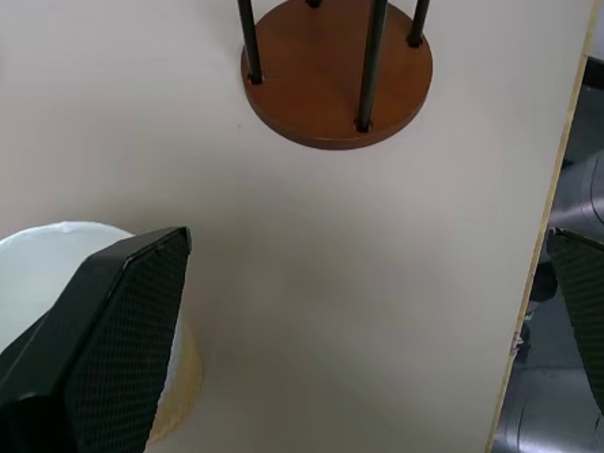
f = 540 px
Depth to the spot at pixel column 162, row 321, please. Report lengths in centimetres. 9.1 cm
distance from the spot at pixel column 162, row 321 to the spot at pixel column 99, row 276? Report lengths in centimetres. 1.9 cm
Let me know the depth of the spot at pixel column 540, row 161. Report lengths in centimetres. 28.0 cm
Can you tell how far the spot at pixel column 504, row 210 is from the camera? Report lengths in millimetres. 270 mm
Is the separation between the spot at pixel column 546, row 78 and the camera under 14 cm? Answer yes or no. No
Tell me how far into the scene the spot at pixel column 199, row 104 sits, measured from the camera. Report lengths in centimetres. 29.7 cm
